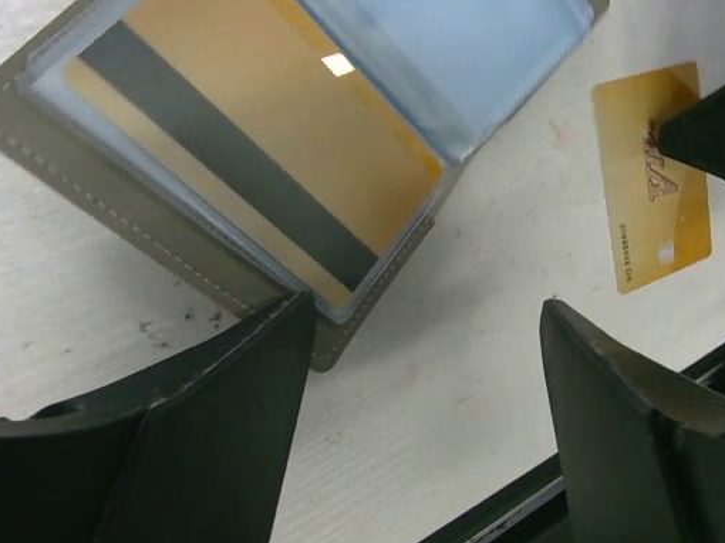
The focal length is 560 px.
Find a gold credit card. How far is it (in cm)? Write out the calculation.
Pixel: (656, 196)
Opposite edges: (643, 74), (668, 273)
Span in the image = √((668 - 643)² + (273 - 74)²) = 201 px
Actual span ≈ 8.3 cm
Distance from the camera = focal length × actual span / span in the image = 560 × 8.3 / 201 = 23.1 cm
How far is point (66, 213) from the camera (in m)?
0.14
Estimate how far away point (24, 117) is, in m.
0.13
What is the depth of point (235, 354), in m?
0.10
